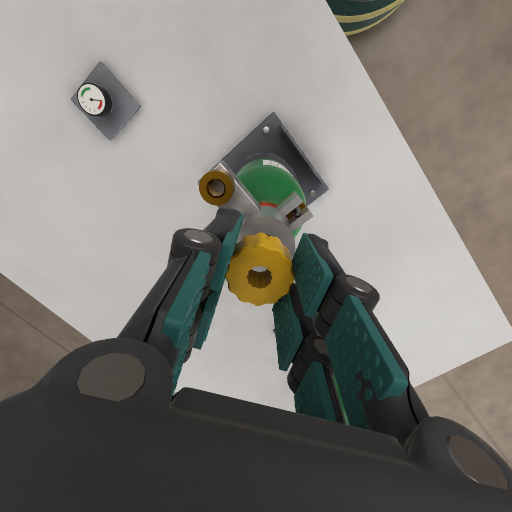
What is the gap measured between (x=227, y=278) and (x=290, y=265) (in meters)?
0.032

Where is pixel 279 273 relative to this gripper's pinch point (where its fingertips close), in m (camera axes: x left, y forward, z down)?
(-0.010, 0.000, -0.003)

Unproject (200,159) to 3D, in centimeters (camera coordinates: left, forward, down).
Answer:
(8.5, 40.3, -14.7)

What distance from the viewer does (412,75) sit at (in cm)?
96.9

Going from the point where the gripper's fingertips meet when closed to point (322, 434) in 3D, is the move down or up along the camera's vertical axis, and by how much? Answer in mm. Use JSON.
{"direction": "down", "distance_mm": 16}

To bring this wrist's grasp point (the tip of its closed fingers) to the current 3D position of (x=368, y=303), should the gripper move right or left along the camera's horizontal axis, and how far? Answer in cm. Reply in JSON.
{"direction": "right", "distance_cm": 3.5}

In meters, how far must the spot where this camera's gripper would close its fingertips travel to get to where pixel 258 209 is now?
0.067

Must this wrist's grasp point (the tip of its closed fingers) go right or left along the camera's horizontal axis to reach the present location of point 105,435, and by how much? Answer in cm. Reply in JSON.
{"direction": "left", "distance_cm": 1.7}

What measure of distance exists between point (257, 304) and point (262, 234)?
0.119 feet

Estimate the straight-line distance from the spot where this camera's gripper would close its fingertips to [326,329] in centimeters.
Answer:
4.4

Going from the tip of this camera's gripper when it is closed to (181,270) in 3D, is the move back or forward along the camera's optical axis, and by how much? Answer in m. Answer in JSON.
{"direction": "back", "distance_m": 0.061}

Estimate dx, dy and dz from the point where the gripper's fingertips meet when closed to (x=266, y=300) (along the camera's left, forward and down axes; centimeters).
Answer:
(-0.4, 0.7, 1.1)

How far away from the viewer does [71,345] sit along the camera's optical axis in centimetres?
152.7

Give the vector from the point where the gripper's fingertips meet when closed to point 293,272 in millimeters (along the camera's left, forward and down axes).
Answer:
(-17, 3, -4)

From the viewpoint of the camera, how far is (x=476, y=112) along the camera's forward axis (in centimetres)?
101.0

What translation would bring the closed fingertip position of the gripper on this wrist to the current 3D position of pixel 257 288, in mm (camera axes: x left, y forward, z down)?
(1, 4, 4)

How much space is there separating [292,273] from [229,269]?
3.1cm

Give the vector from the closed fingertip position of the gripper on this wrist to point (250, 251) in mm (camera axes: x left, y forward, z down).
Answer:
(4, -4, -14)

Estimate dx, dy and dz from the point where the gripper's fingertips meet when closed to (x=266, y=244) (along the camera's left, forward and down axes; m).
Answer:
(-0.004, -0.003, -0.017)

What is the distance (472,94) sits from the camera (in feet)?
3.240
